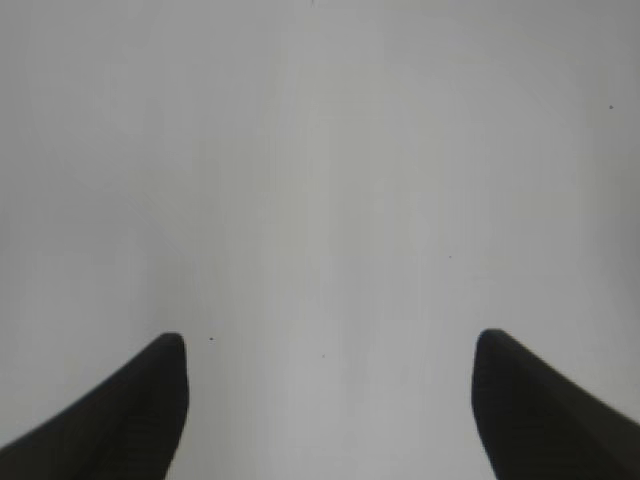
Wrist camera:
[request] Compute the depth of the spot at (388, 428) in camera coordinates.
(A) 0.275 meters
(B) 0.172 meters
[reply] (A) 0.275 meters
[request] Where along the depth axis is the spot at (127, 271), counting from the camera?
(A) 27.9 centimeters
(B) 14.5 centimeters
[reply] (A) 27.9 centimeters
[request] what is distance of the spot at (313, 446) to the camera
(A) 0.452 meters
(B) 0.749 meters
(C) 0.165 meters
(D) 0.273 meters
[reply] (D) 0.273 meters
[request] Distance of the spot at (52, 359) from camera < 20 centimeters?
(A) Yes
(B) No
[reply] (B) No
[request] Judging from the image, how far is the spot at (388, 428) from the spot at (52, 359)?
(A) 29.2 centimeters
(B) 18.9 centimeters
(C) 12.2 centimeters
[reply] (B) 18.9 centimeters
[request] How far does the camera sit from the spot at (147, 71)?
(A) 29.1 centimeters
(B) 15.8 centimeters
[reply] (A) 29.1 centimeters
